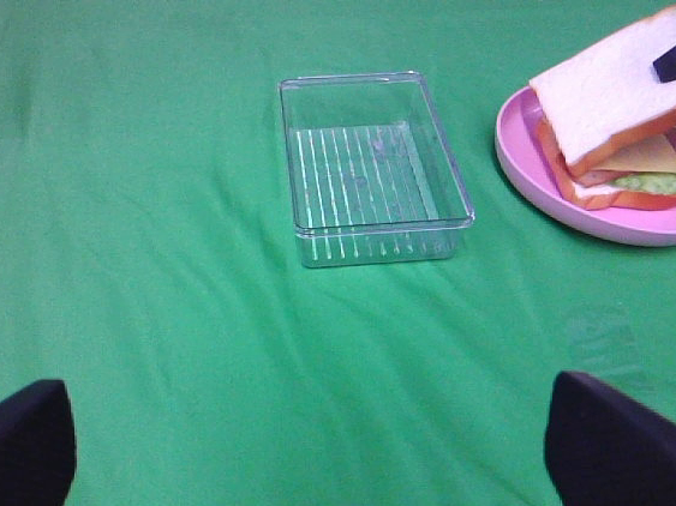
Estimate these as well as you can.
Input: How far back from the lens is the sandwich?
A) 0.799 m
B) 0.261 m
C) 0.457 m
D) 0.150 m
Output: C
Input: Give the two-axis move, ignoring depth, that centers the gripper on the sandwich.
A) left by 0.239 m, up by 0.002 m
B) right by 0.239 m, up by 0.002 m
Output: B
